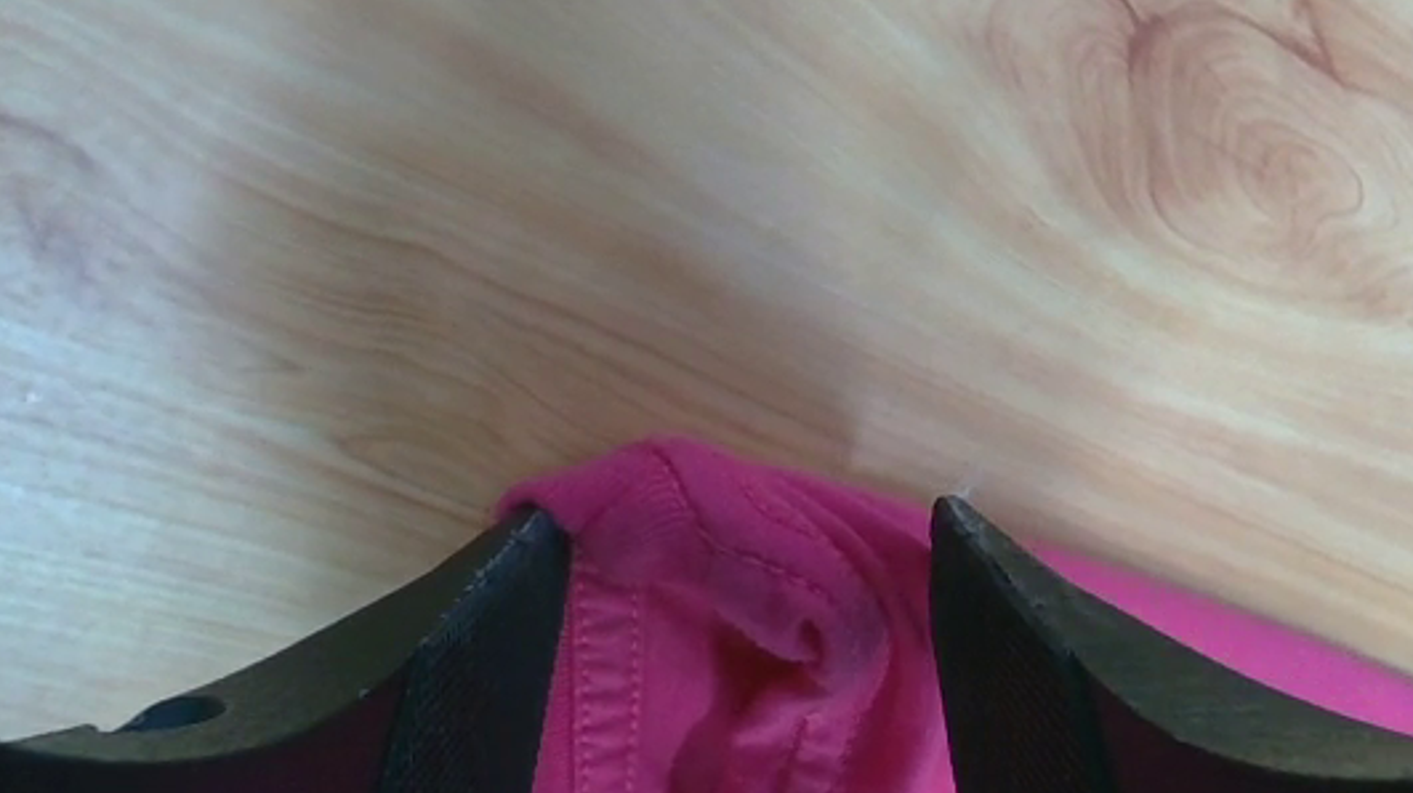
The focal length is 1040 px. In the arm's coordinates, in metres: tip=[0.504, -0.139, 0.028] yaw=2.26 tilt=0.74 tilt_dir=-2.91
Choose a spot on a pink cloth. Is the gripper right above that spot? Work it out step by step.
Pink cloth: pixel (743, 725)
Going straight down, the gripper lands at: (740, 526)
Offset right in the picture ≈ 0.001 m
Offset up in the picture ≈ -0.033 m
Picture right, in the arm's axes = (cos(yaw), sin(yaw)) = (cos(2.26), sin(2.26)) = (-0.636, 0.772)
Picture up, in the arm's axes = (-sin(yaw), cos(yaw)) = (-0.772, -0.636)
Move = offset right × picture right + offset up × picture up = 0.001 × (-0.636, 0.772) + (-0.033) × (-0.772, -0.636) = (0.025, 0.022) m
New position = tip + move = (0.504, -0.139) + (0.025, 0.022) = (0.529, -0.117) m
Distance to move = √(0.025² + 0.022²) = 0.033 m
Lined up (within 0.02 m)? 0.033 ≥ 0.02, so no
